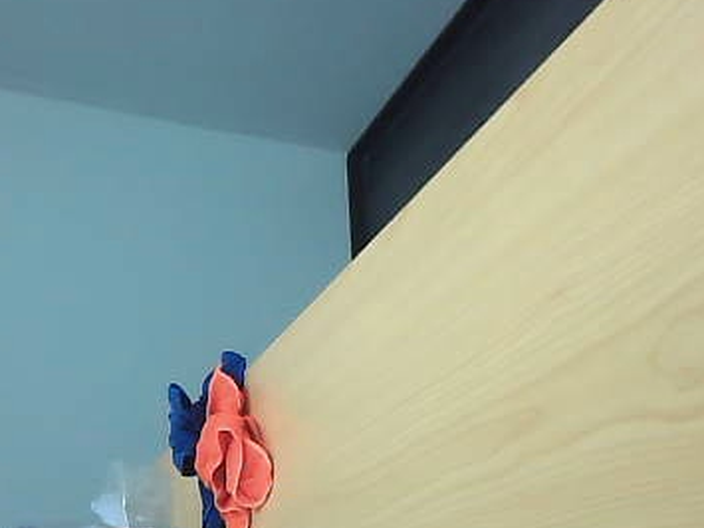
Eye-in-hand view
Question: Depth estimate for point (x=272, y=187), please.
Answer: 2.42 metres

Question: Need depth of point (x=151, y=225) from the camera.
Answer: 2.20 metres

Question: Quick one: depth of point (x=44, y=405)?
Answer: 1.91 metres

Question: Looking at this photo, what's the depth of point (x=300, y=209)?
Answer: 2.44 metres

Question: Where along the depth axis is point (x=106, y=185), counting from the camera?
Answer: 2.18 metres

